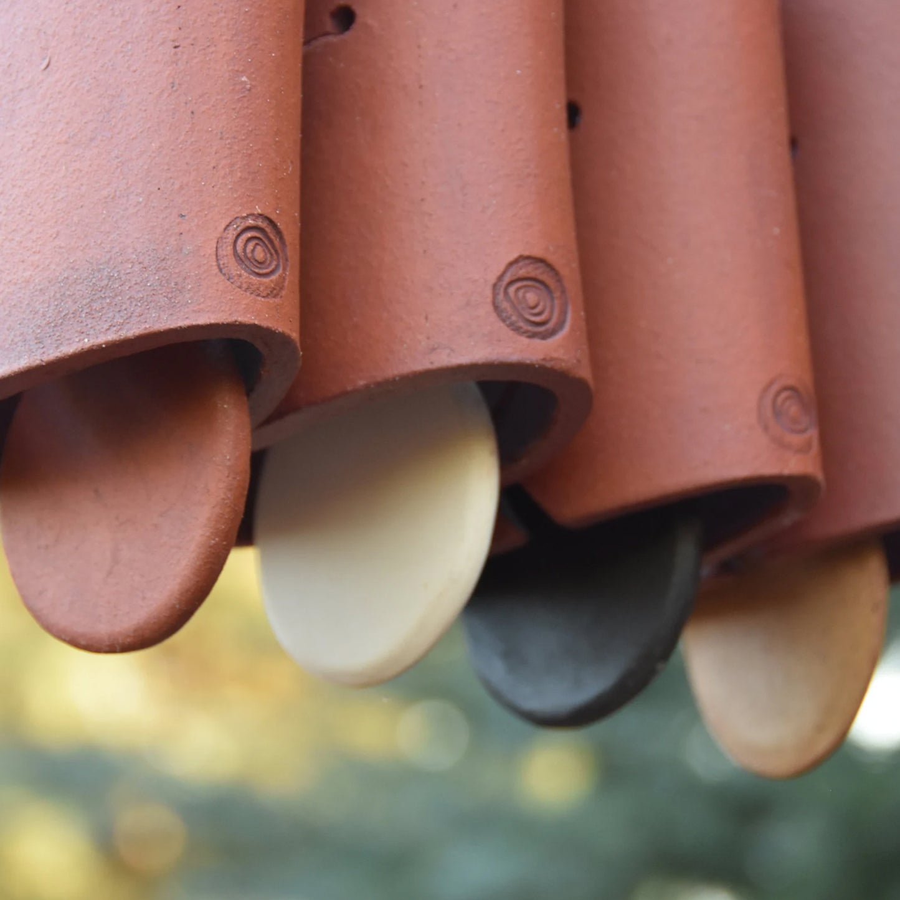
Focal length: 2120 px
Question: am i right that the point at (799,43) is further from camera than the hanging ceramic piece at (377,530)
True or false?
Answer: True.

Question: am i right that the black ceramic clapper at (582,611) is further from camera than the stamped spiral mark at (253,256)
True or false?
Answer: True.

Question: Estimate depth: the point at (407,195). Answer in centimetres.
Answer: Roughly 34.2 cm.

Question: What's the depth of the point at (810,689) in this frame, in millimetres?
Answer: Roughly 434 mm.

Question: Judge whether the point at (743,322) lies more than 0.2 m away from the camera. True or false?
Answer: True.

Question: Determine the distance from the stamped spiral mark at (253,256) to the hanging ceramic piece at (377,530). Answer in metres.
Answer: Roughly 0.075 m.

